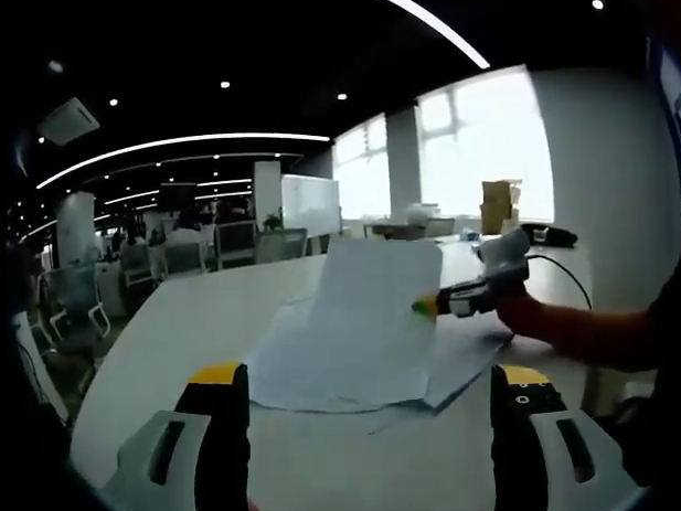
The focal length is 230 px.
Operator: What's the depth of the point located at 190,309 in this frame in mm?
Robot: 511 millimeters.
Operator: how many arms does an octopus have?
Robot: an octopus has eight arms.
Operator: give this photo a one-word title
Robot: paperwork
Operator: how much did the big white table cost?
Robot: can't tell from the photo
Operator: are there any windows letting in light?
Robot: yes, bright ones at the back
Operator: Measure the point located at 190,309 to the point located at 499,204, straight line. Give it in mm.
Robot: 1815 millimeters.
Operator: Could you check if the point located at 499,204 is closer to the camera than 3100 millimeters?
Robot: Yes.
